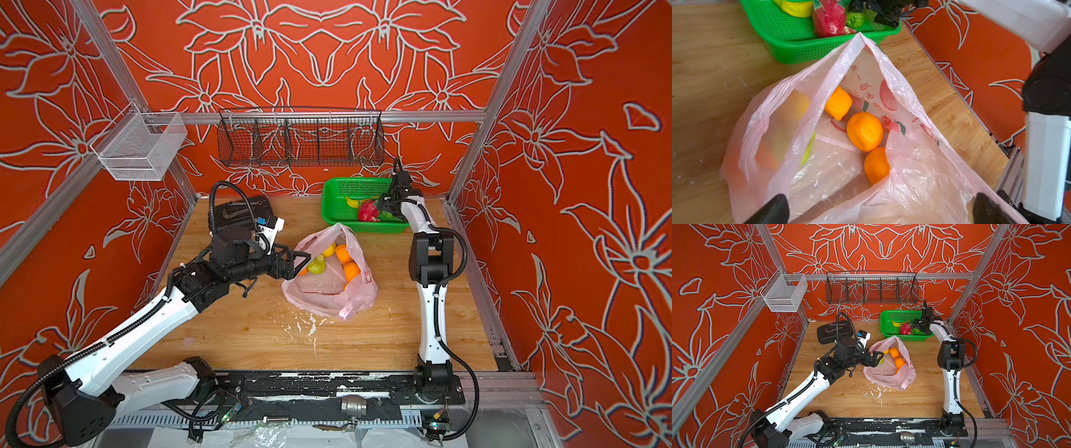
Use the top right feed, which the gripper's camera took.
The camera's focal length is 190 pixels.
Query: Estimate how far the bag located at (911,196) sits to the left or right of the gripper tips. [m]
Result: right 0.056
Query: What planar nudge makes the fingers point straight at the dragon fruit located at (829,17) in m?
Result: left 0.114, up 0.043
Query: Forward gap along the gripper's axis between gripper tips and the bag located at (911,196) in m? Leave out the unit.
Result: 0.146
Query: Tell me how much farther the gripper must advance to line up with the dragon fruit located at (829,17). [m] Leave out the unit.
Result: 0.425
